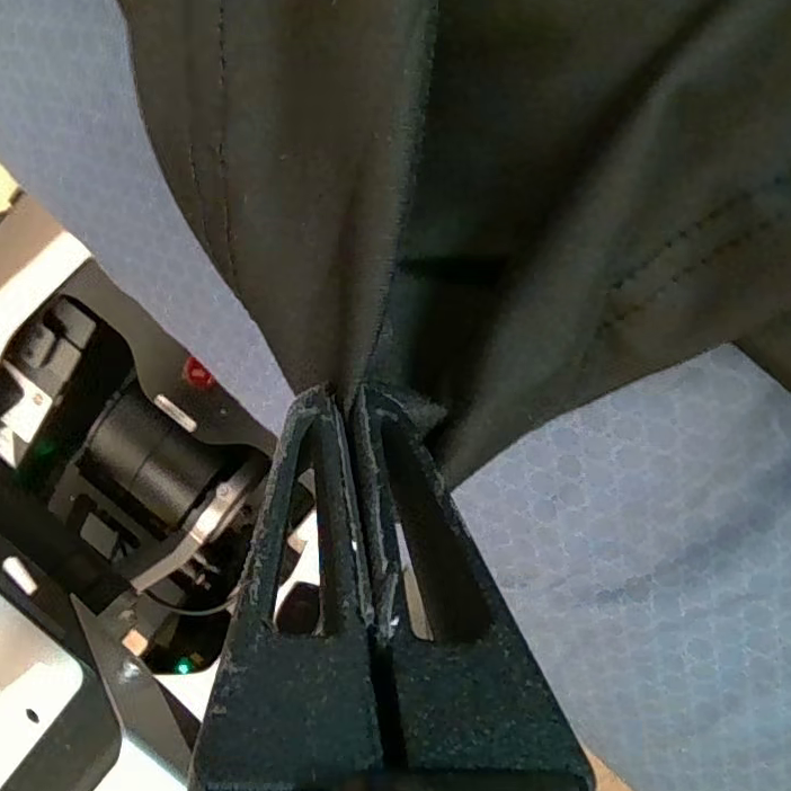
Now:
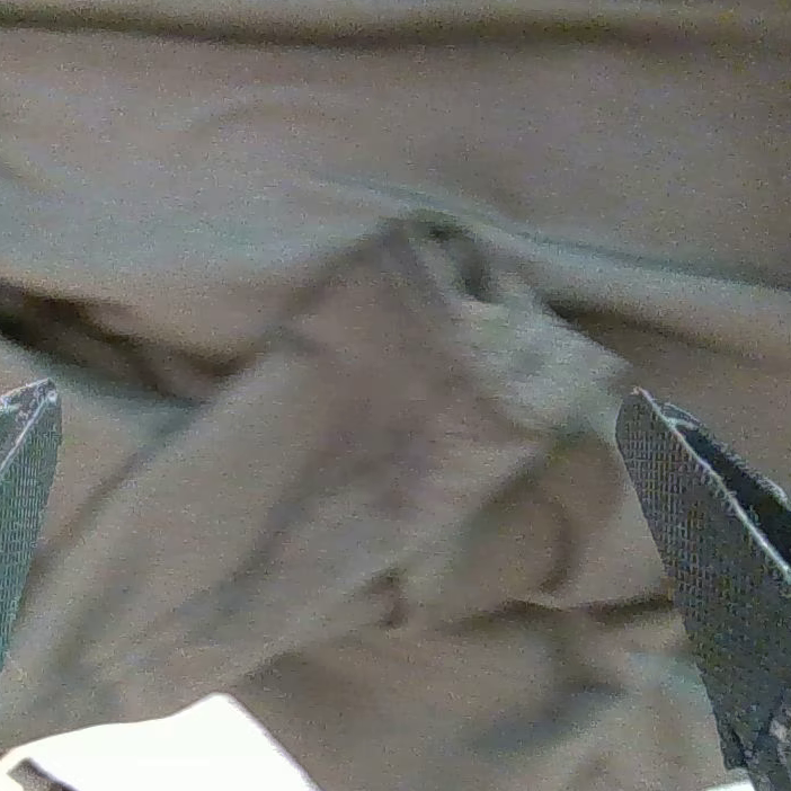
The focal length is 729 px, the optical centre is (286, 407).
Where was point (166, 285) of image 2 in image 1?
out of view
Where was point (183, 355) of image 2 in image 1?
out of view
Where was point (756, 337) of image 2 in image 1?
out of view
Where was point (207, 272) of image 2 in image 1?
out of view
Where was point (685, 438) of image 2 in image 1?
on the gripper
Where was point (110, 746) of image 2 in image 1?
hidden
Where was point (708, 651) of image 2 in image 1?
on the gripper
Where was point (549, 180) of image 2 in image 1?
out of view
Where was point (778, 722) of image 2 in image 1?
on the gripper
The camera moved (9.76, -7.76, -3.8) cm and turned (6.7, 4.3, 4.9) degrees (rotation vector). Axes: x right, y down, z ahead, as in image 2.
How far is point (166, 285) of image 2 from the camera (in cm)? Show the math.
In image 1: out of view, so can't triangulate
Depth by eye ≈ 16.0 cm
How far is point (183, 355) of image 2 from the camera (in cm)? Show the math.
In image 1: out of view, so can't triangulate
Depth by eye ≈ 17.0 cm
